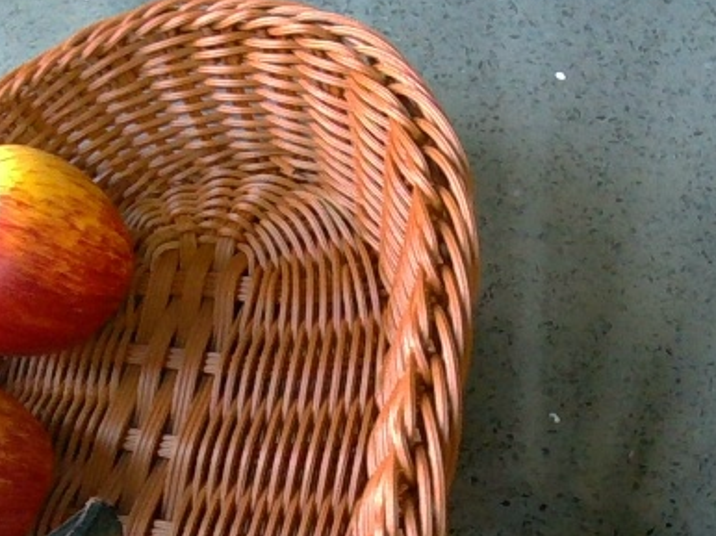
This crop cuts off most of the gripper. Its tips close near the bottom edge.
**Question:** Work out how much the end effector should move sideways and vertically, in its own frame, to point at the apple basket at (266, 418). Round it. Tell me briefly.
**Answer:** Go 1 inch left and 3 inches down.

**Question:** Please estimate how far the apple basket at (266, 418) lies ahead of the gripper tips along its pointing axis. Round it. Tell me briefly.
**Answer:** 5 inches.

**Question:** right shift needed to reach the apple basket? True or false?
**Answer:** false

